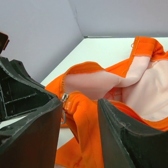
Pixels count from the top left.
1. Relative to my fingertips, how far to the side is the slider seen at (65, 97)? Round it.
My estimate is 0.02 metres left.
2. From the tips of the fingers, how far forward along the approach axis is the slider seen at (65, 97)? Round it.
About 0.04 metres, forward only.
